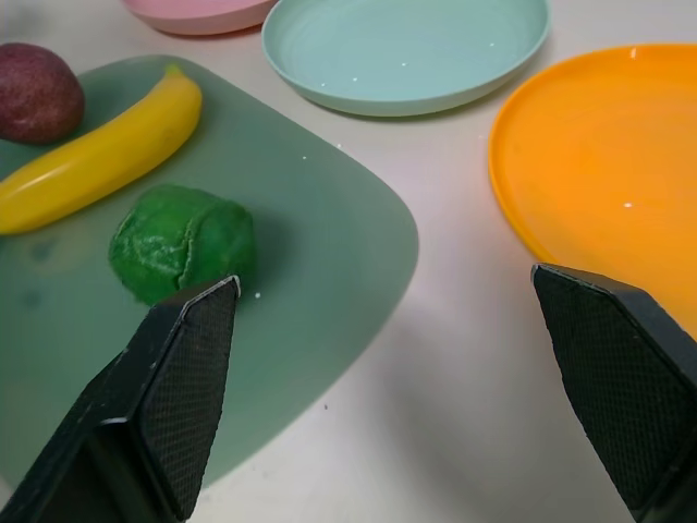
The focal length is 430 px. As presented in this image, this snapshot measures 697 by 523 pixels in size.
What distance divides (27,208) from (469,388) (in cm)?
23.0

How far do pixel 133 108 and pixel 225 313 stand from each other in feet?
0.690

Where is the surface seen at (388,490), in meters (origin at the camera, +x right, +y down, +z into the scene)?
(0.016, 0.081, 0.150)

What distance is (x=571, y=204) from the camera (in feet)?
0.687

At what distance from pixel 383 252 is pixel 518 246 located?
0.064m

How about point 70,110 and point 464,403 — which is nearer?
point 464,403

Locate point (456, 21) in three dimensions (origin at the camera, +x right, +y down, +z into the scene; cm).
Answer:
(8.5, -18.0, 31.9)

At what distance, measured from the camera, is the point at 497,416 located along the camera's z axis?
6.32 inches

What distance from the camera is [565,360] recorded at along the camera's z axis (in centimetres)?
8.6

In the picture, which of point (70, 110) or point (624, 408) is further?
point (70, 110)

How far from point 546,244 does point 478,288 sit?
0.037 metres

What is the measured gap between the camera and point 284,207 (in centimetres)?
23.1

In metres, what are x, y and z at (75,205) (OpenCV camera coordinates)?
(-0.143, -0.030, 0.228)

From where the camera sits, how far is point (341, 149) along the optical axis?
257mm

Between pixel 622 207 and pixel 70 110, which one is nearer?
pixel 622 207

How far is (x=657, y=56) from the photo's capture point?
0.822ft

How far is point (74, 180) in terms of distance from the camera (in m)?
0.222

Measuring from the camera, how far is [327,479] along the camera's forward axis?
154mm

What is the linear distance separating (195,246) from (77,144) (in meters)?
0.125

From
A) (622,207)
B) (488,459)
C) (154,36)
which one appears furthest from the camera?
(154,36)

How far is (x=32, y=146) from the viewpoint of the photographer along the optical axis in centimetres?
28.4

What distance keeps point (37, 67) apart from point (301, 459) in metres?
0.267

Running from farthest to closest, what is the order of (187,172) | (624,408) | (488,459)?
(187,172), (488,459), (624,408)
